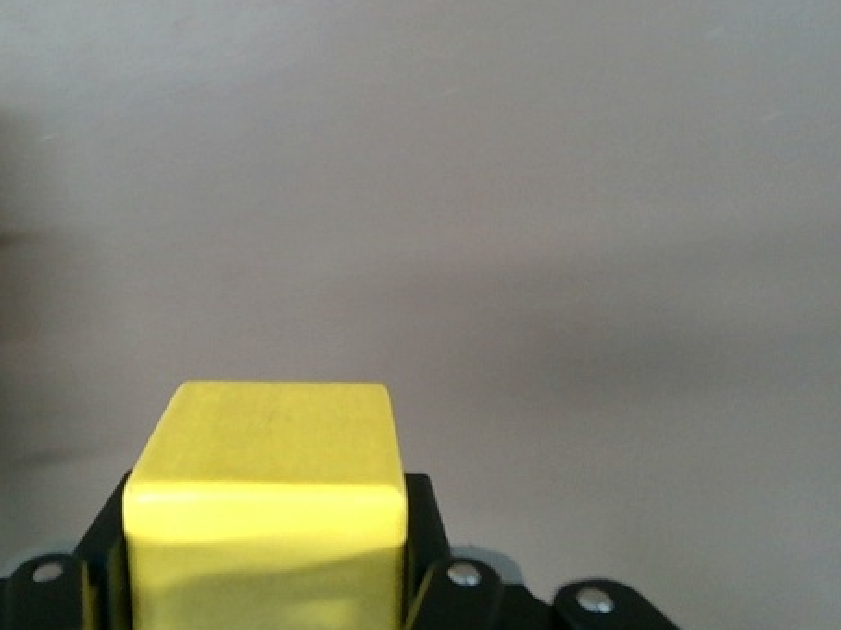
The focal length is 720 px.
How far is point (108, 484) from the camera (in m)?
0.54
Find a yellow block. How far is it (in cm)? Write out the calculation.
Position in the image: (263, 499)
Endpoints: (126, 538), (404, 538)
Size in the image = 404 − 126 = 278 px
Real size ≈ 5.1 cm
Depth = focal length × real size / size in the image = 720 × 5.1 / 278 = 13.2 cm
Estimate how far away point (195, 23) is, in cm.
47.6
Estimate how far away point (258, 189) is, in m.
0.49
